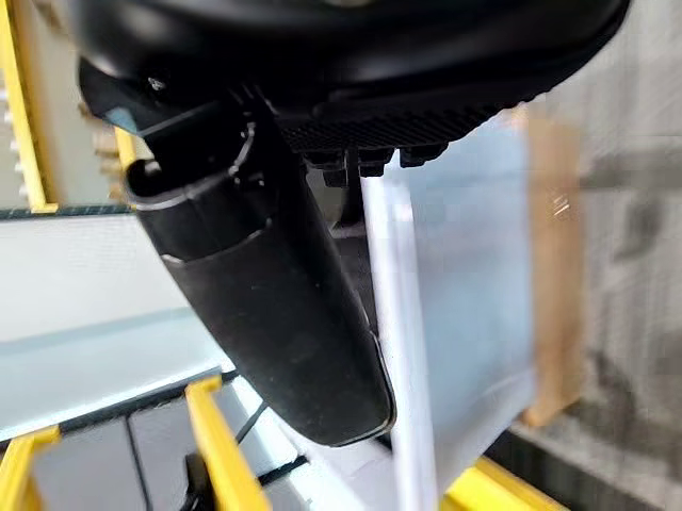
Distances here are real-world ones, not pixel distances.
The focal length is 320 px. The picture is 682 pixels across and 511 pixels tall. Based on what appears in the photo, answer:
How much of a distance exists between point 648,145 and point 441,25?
66.6 centimetres

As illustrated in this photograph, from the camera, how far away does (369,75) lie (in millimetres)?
48

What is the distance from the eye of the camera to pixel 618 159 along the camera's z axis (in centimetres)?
52.9

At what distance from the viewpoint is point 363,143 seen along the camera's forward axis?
7.3 cm

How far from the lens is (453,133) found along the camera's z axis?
7.1cm

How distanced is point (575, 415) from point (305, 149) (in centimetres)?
79.8

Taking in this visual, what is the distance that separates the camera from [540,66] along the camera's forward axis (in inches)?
1.84

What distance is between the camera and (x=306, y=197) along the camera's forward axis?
6.1 centimetres

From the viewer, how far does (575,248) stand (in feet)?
1.792

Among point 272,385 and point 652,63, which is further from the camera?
point 652,63

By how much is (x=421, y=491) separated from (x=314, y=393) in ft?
0.985

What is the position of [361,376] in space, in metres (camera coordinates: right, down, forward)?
(0.005, 0.027, 0.077)

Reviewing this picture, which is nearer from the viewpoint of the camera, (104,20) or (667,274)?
(104,20)

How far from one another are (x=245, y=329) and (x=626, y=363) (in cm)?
72.9

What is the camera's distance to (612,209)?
0.547m

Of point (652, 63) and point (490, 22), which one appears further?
point (652, 63)

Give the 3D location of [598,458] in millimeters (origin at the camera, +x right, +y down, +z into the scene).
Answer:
(489, 371, 607)

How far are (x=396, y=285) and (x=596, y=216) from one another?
50.8 cm

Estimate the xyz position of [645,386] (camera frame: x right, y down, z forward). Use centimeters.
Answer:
(51.1, 20.8, 53.7)

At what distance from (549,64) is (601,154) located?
666mm

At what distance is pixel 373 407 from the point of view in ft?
0.274

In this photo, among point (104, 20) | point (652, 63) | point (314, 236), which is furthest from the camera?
point (652, 63)

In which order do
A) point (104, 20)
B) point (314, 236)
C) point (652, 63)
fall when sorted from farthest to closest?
point (652, 63) → point (314, 236) → point (104, 20)
